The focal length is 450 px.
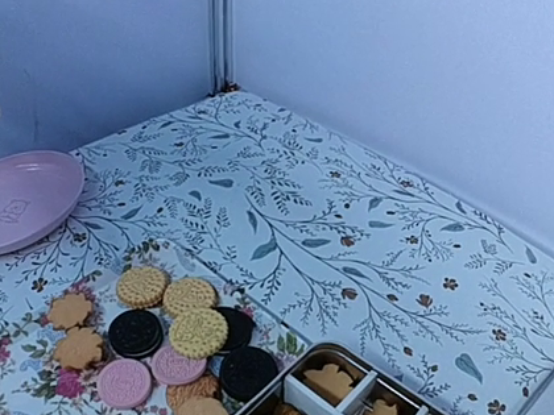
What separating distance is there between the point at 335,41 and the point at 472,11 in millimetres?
216

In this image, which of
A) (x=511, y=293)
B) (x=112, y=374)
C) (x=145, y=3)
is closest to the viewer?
(x=112, y=374)

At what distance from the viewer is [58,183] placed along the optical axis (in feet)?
1.717

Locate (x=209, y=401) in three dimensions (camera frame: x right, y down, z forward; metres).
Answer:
(-0.048, 0.136, 0.295)

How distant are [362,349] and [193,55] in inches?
23.98

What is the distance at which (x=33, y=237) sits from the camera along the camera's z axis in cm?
42.7

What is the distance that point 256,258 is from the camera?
1.461ft

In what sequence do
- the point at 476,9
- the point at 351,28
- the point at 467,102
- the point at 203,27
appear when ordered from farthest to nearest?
the point at 203,27 → the point at 351,28 → the point at 467,102 → the point at 476,9

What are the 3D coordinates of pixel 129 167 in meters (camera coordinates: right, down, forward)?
(-0.193, -0.054, 0.572)

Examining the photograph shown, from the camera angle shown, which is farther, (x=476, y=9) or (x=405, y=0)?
(x=405, y=0)

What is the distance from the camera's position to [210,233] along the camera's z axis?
0.473 m

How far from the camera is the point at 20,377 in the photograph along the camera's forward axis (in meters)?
0.314

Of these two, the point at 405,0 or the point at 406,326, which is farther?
the point at 405,0

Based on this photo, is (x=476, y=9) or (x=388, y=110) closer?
(x=476, y=9)

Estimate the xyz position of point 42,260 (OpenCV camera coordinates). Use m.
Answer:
(-0.247, 0.052, 0.429)

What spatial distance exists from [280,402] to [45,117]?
566 millimetres

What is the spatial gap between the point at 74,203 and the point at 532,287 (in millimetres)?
509

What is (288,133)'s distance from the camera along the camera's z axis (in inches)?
25.74

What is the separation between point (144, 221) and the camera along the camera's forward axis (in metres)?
0.484

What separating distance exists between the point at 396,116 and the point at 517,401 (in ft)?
1.317

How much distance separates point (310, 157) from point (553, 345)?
0.381 meters

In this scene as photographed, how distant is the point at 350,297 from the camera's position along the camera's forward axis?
40.8 centimetres

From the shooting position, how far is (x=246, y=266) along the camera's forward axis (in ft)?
1.431
